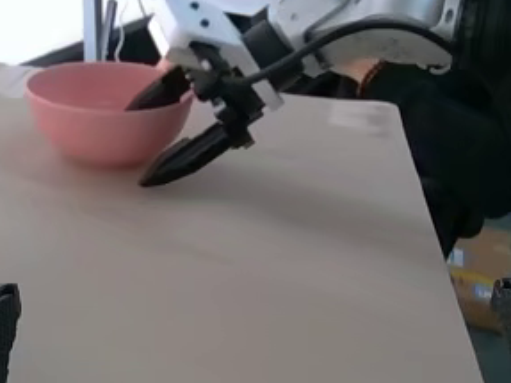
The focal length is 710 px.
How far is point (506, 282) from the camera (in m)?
0.103
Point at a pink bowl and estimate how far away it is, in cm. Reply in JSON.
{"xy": [145, 132], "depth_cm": 52.7}
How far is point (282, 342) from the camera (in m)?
0.369
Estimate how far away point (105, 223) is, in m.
0.466
